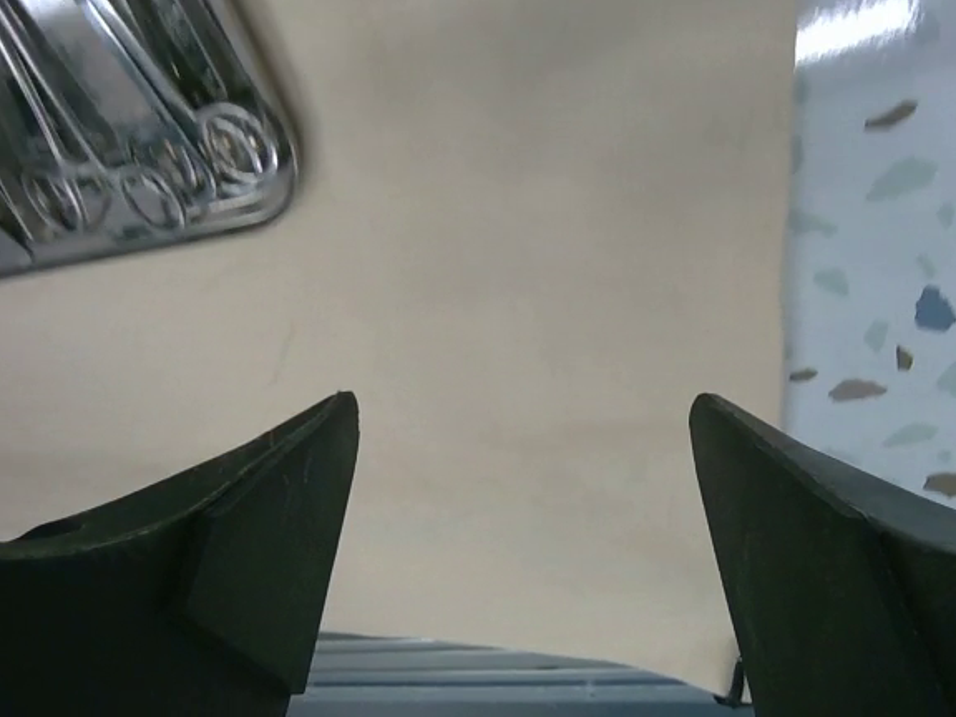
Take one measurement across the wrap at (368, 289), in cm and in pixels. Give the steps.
Actual size ≈ 31.5 cm
Opposite edges: (29, 276), (780, 306)
Size in the image = sqrt((780 - 29)^2 + (306 - 276)^2) = 752 px
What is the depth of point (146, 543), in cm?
6.8
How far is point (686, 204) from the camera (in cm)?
21.8
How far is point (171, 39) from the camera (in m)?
0.202
